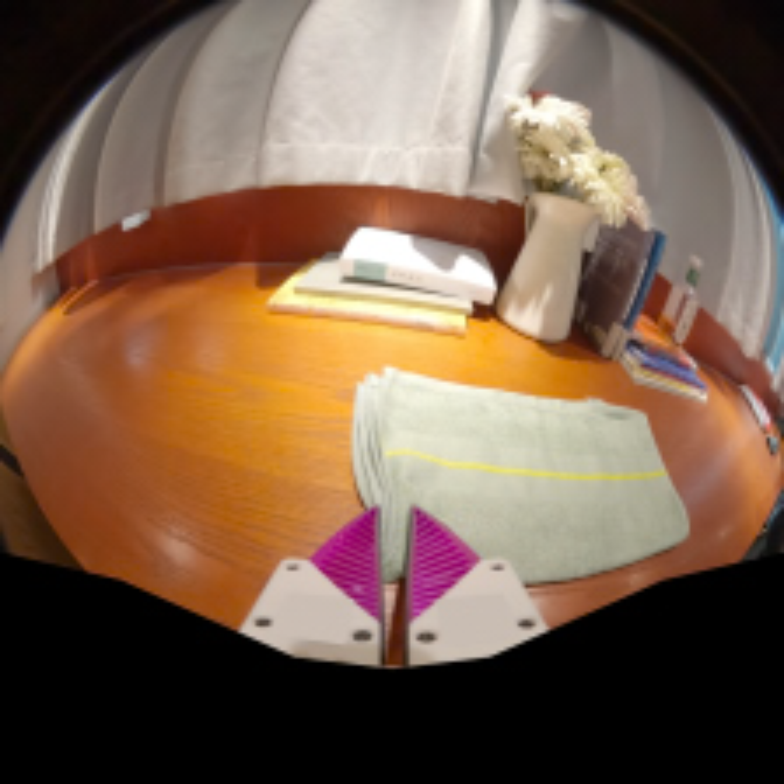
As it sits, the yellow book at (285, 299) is 1.8 cm tall.
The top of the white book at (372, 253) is 8.3 cm above the table.
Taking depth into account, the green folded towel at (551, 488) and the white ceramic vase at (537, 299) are 28.6 cm apart.
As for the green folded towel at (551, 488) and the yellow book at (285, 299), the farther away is the yellow book.
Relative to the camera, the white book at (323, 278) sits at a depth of 44.4 cm.
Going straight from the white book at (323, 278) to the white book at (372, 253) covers 8.6 cm.
